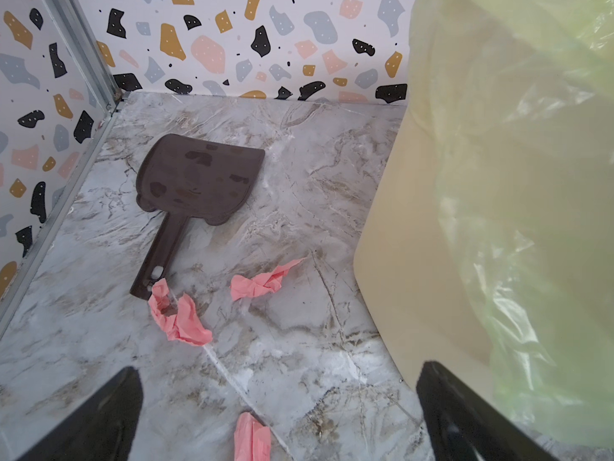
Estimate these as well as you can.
Input: If the image were rotated 180 degrees, which side would the brown dustpan be on, left or right?
(a) left
(b) right
Output: b
Input: Cutting the print down the middle and keeping only the left piece, would you still have most of the brown dustpan?
(a) yes
(b) no
Output: a
